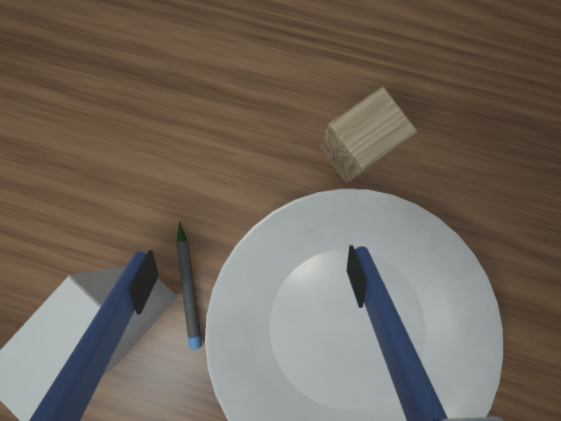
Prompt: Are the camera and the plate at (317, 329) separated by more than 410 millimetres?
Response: No.

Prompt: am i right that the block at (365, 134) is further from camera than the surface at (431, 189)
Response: No.

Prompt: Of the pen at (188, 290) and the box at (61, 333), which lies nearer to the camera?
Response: box

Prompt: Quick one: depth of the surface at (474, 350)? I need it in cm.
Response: 22.6

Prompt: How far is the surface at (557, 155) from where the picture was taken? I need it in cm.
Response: 25.5

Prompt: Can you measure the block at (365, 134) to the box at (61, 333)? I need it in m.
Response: 0.206

